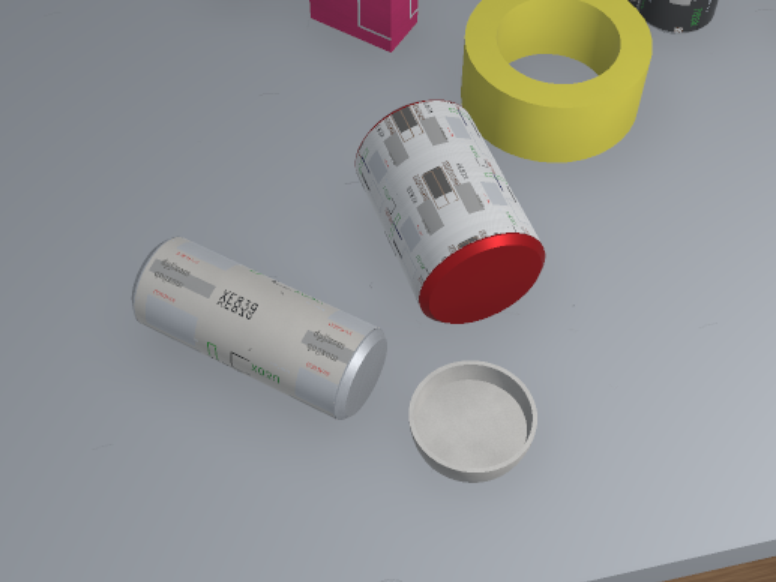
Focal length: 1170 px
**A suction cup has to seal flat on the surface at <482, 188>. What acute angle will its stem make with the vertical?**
Approximately 18 degrees

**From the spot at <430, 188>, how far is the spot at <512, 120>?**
Approximately 11.1 centimetres

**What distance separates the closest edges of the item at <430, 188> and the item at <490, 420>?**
Approximately 2.8 centimetres

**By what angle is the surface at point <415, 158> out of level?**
Approximately 23 degrees

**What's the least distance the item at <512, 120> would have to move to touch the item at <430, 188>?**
Approximately 2.7 centimetres

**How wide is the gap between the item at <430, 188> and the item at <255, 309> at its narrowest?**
Approximately 2.6 centimetres

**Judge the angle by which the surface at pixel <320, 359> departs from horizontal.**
Approximately 31 degrees

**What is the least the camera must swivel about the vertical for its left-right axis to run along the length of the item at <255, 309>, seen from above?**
Approximately 29 degrees

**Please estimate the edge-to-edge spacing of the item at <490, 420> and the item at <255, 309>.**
Approximately 2.3 centimetres

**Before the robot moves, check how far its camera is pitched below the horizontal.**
Approximately 55 degrees

